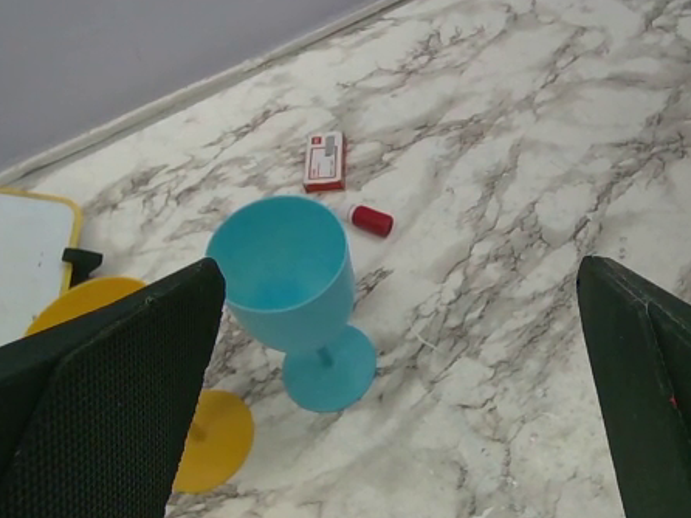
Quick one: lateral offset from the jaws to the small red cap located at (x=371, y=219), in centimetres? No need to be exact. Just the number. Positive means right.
-4
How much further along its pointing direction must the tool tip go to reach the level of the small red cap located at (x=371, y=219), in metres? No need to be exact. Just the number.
0.26
